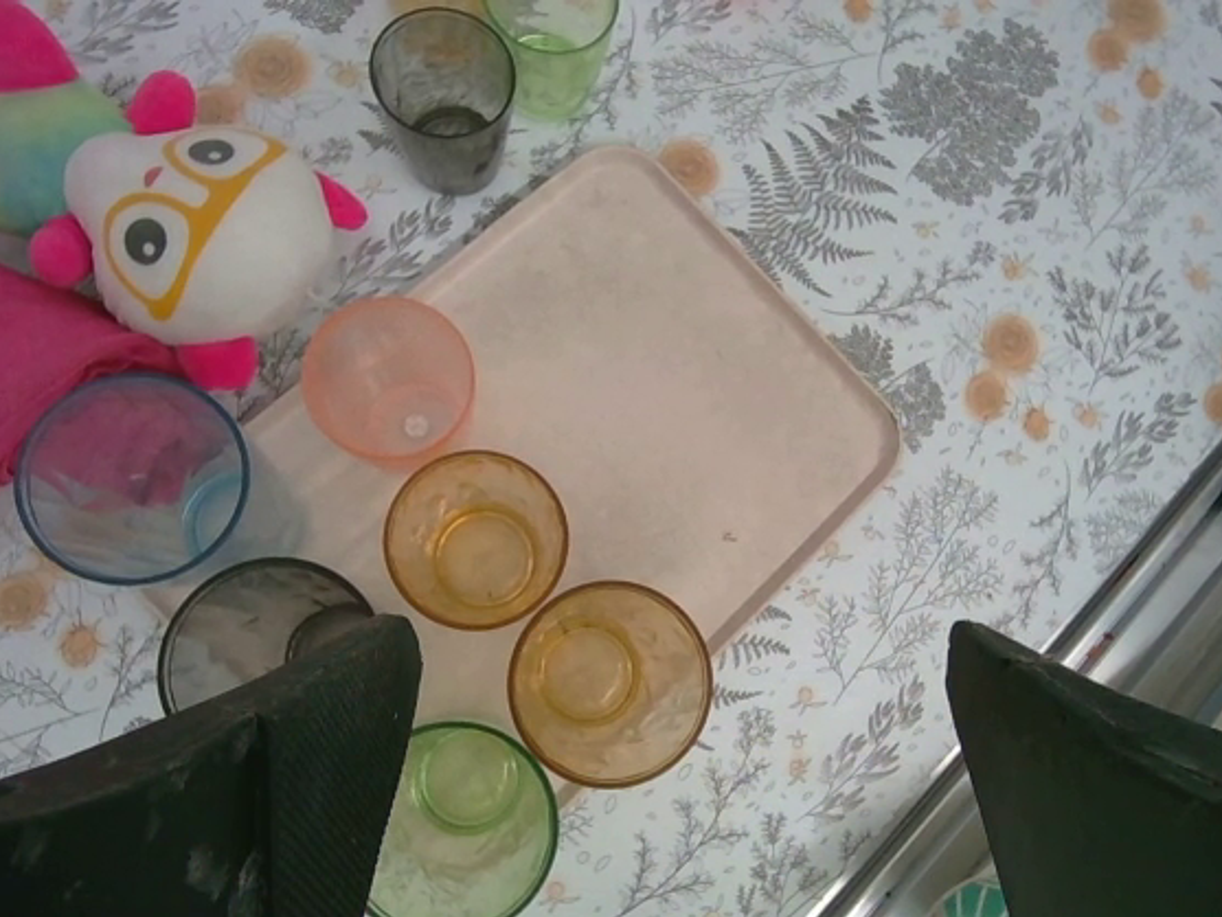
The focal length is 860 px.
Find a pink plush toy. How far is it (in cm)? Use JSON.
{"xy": [200, 229], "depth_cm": 40.2}
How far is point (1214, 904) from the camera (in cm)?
7.4
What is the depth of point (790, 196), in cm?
54.7
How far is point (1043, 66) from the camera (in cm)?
59.4
